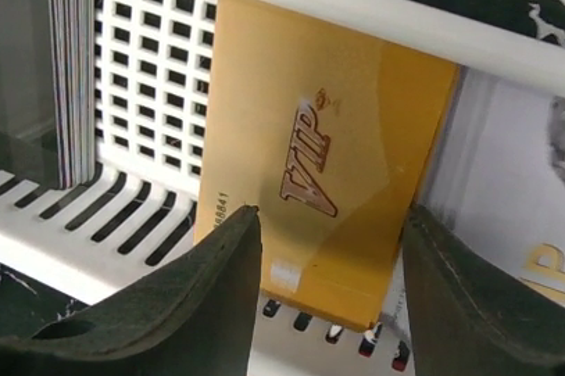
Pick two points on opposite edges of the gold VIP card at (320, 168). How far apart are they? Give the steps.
Physical size: about 5.4 cm
Endpoints: (207, 131), (412, 198)
Size in the image = sqrt((412 - 207)^2 + (198 - 131)^2) = 216 px
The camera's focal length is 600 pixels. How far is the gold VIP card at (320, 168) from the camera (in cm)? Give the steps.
Depth = focal length * physical size / size in the image = 600 * 5.4 / 216 = 15.0 cm
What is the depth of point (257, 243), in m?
0.131
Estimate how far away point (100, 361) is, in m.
0.047
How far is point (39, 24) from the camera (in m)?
0.167
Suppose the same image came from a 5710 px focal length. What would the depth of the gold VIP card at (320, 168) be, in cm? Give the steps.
Depth = focal length * physical size / size in the image = 5710 * 5.4 / 216 = 142.8 cm
